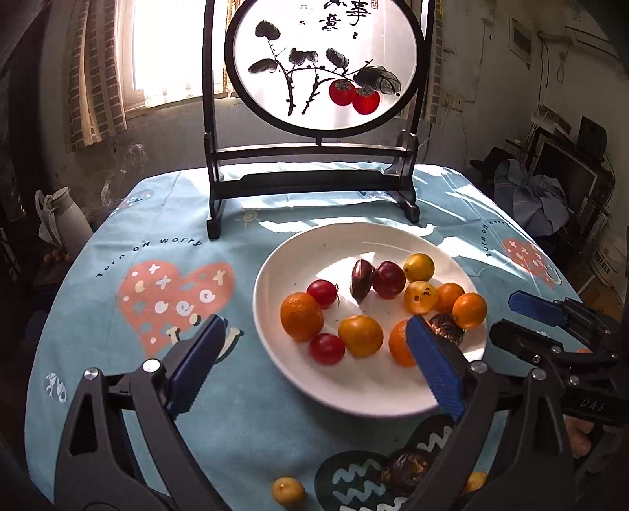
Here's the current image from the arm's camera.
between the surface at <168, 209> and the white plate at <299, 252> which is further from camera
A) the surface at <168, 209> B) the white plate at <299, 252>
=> A
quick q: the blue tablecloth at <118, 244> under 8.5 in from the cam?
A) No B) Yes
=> A
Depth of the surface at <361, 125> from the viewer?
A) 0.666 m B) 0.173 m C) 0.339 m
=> C
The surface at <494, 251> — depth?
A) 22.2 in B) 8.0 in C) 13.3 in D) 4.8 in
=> C
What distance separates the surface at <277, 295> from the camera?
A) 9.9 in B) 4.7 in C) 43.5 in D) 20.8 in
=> A
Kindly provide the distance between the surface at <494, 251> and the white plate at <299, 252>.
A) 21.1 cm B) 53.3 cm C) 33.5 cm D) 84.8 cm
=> C
